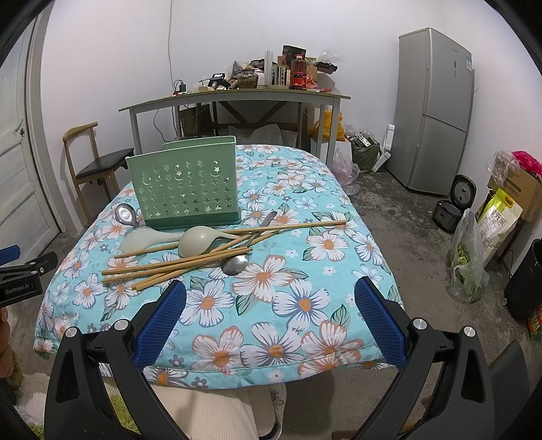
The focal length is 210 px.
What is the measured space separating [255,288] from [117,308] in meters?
0.19

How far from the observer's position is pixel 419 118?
130.7cm

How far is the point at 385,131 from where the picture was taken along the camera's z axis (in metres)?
1.93

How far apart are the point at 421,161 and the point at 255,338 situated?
1996 millimetres

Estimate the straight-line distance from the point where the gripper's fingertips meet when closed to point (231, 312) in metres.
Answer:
0.12

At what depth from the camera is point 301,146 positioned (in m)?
1.66

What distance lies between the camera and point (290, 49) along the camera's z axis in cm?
127.2

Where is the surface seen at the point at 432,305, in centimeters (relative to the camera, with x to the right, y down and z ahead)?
(78.7, 39.4, 71.2)

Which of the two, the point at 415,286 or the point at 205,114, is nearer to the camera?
the point at 415,286

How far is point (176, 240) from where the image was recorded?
31.9 cm

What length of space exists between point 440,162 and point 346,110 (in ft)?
3.67

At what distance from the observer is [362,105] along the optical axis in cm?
180.5

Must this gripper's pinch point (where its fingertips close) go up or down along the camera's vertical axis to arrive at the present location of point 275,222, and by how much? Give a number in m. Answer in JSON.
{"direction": "up", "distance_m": 0.039}

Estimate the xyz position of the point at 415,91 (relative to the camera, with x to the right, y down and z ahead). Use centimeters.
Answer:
(135.3, -122.1, 126.2)

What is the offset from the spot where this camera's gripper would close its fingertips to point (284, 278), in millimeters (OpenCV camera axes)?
(19, 34, 135)

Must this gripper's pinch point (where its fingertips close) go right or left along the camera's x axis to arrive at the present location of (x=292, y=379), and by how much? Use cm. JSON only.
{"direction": "right", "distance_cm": 2.5}

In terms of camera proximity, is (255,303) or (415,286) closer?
(255,303)

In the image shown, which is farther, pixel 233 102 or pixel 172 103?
pixel 233 102

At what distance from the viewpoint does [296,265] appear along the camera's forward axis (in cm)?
28.2

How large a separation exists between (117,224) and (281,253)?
0.34 meters

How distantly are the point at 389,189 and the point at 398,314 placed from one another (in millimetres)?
1934

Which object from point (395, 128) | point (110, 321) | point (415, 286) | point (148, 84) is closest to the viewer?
point (110, 321)

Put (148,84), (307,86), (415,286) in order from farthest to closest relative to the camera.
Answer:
(148,84)
(307,86)
(415,286)

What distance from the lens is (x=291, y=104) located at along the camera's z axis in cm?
169.5

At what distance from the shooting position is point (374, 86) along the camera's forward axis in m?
1.65

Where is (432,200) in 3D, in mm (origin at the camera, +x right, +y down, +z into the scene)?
(1567, -220, 1543)

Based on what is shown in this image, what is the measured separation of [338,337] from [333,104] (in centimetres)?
91.0
